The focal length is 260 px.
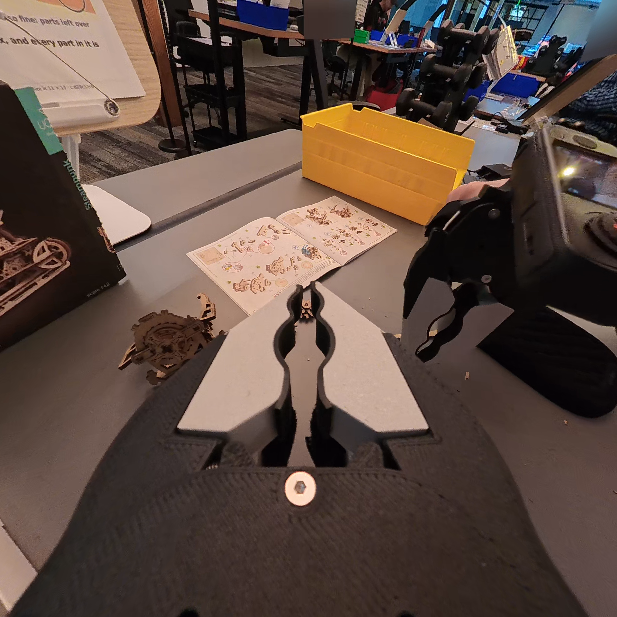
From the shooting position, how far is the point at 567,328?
1.017 ft

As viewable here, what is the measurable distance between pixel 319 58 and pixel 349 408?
4.351 feet

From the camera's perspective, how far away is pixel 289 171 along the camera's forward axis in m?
0.54

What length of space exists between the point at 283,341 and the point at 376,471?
2.24 inches

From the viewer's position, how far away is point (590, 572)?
0.585ft

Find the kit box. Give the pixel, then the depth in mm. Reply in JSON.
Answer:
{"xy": [50, 240], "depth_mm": 211}

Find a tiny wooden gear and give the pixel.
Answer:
(306, 308)

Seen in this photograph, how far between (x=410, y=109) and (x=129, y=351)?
3.720ft

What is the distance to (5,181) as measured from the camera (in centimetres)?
17.4

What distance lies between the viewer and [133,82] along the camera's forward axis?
264 millimetres

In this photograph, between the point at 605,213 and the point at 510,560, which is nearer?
the point at 510,560

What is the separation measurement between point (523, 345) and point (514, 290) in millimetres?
154

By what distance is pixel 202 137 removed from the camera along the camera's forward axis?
2149 mm

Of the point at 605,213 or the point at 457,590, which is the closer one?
the point at 457,590

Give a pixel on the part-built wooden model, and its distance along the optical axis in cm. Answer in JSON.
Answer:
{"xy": [167, 344], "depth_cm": 18.4}

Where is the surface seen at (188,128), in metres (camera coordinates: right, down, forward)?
(-1.161, -1.739, 2.504)

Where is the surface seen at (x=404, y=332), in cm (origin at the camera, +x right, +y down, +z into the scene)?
(8.2, 2.0, 22.3)

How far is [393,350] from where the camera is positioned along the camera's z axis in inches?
3.46

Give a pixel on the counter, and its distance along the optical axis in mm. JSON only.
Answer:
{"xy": [67, 417], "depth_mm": 195}

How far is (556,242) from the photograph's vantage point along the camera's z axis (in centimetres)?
9.1

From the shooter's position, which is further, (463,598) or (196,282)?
(196,282)
